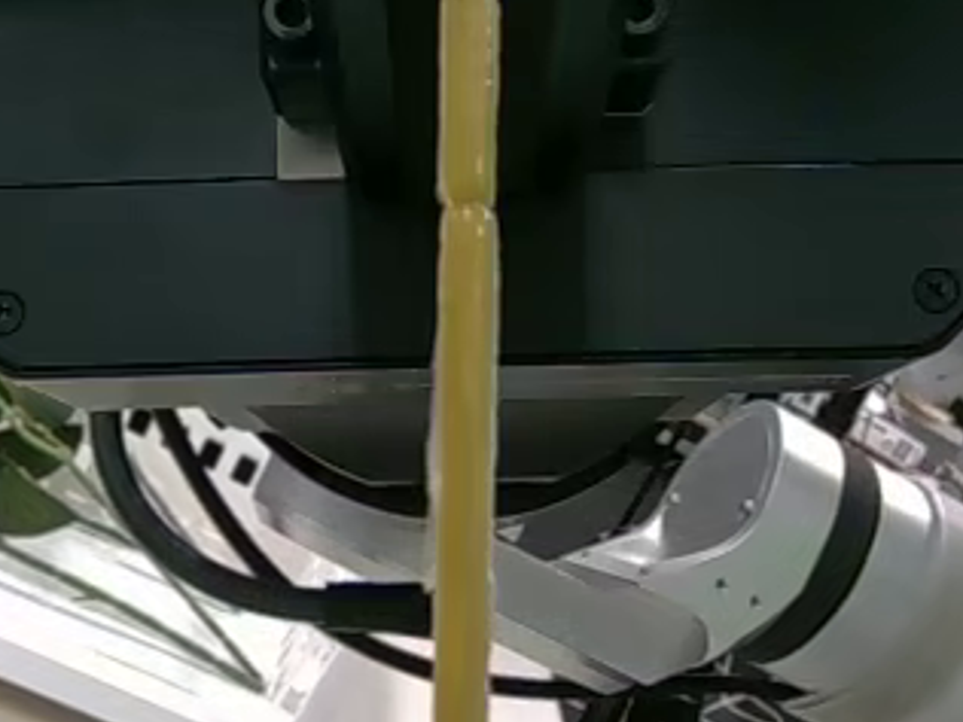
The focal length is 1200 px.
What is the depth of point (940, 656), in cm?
30.9
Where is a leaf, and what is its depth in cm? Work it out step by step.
Pixel: (10, 504)
Edge pixels: (5, 534), (39, 486)
Size in the image = √((39 − 5)² + (534 − 486)²) = 59 px
True size ≈ 3.0 cm
Depth = focal length × true size / size in the image = 1200 × 3.0 / 59 = 61.0 cm
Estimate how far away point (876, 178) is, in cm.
11.6
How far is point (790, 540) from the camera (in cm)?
29.6
